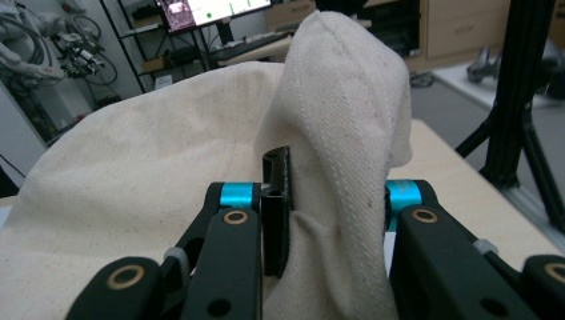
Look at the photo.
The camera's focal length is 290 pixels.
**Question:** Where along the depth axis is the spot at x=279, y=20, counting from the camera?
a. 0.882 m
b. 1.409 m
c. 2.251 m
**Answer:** c

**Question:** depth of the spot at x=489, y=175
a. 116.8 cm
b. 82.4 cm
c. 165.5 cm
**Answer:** a

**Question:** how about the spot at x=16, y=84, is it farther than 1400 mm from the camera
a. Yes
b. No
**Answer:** a

